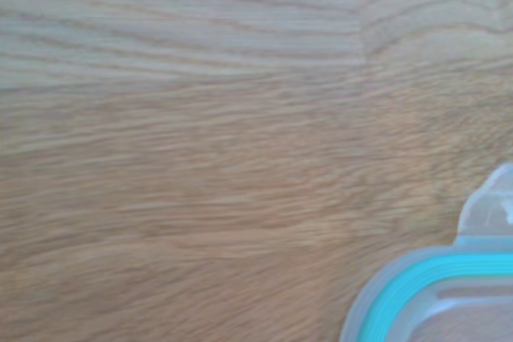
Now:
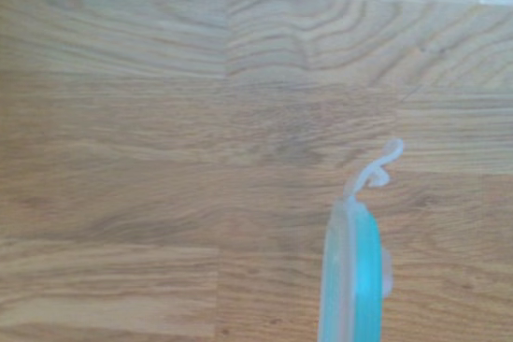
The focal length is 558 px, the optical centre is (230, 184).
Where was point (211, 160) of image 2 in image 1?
[373, 230]
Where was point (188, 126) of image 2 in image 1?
[318, 169]
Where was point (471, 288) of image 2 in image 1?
out of view
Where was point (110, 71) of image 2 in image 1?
[139, 73]
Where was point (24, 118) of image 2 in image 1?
out of view
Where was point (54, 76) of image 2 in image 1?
[8, 98]
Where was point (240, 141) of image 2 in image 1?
[416, 183]
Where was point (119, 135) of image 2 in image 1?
[185, 212]
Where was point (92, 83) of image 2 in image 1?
[102, 105]
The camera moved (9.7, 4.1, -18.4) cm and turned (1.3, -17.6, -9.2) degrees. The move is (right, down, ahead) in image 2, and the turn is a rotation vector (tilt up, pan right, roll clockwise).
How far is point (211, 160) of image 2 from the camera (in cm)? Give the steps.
Same point in image 1: (373, 230)
Lens distortion: small
Without the rotation = (373, 230) rotated by (-1.3, 17.6, 9.2) degrees = (566, 291)
Disparity in x = 566 - 211 = 355 px
Pixels from centre = 566 - 230 = 336 px
Depth = (focal length * move right - pixels from centre * move ahead) / disparity = (558 * 9.7 - 336 * (-18.4)) / 355 = (5412.6 - (-6182.4)) / 355 = 11595 / 355 = 32.7 cm
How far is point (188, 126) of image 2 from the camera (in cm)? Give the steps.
Same point in image 1: (318, 169)
Lens distortion: small
Without the rotation = (318, 169) rotated by (-1.3, 17.6, 9.2) degrees = (509, 211)
Disparity in x = 509 - 188 = 321 px
Pixels from centre = 509 - 230 = 279 px
Depth = (focal length * move right - pixels from centre * move ahead) / disparity = (558 * 9.7 - 279 * (-18.4)) / 321 = (5412.6 - (-5133.6)) / 321 = 10546.2 / 321 = 32.9 cm
